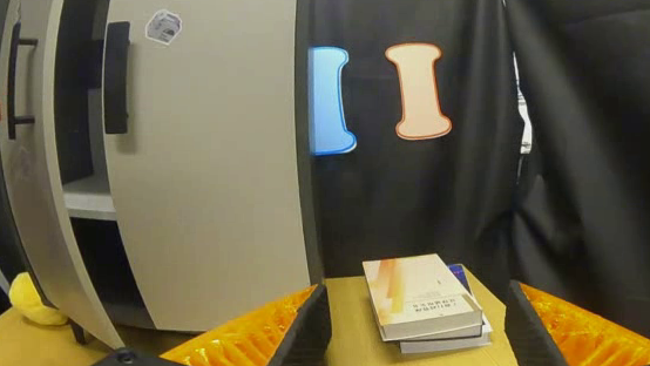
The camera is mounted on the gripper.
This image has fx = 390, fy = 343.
Pixel (160, 264) and the stacked books near (424, 302) sit about 446mm from each other.
In camera coordinates, the stacked books near (424, 302) have a depth of 633mm.
Depth-wise, of the cabinet near (216, 88) and pixel (307, 275), the nearer is the cabinet near (216, 88).
From where the picture was taken, pixel (160, 264) is about 485mm away.
From the viewpoint of this photo, pixel (418, 62) is 961mm away.
